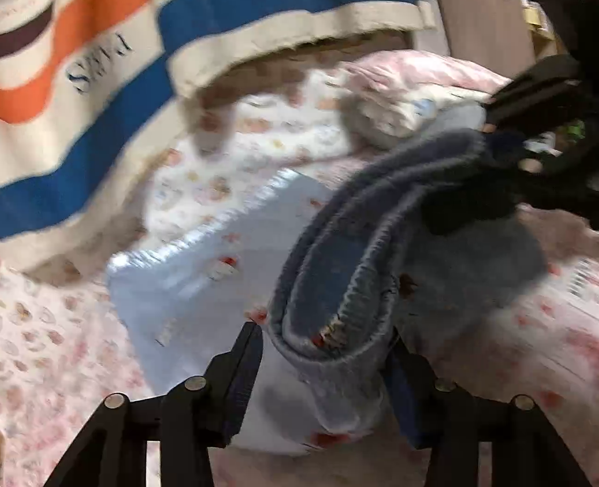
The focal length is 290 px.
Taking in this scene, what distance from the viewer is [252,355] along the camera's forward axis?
0.313 ft

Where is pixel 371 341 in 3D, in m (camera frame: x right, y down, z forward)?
(0.024, 0.032, 0.088)

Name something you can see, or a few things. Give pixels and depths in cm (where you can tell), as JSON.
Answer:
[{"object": "striped towel", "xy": [86, 99]}, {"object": "bed", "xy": [63, 340]}, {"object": "pale blue blanket", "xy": [188, 280], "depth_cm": 26.3}]

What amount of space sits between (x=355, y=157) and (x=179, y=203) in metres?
0.292

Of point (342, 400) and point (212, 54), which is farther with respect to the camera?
point (212, 54)

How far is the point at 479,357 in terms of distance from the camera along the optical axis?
13.6cm

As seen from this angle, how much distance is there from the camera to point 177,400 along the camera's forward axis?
0.211 ft

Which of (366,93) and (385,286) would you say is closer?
(385,286)

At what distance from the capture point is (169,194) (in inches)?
14.33

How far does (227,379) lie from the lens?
7.7 cm

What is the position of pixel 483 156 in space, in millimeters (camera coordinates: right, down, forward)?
(66, -33, 85)

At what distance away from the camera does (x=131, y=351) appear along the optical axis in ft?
0.734

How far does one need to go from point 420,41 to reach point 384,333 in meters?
0.670

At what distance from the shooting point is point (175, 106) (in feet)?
1.030

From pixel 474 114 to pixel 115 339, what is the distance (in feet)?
1.587

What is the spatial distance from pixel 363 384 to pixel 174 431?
0.215 ft

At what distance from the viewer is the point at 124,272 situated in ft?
0.965

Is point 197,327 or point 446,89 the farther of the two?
point 446,89
